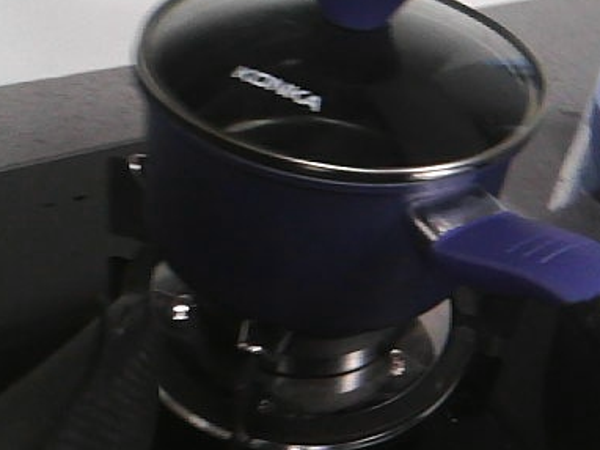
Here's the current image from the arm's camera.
**Question:** In this image, how far are the gripper's fingertips from the pot at x=299, y=221 (centimeters)? Tell me briefly.
**Answer:** About 15.2 cm straight-line.

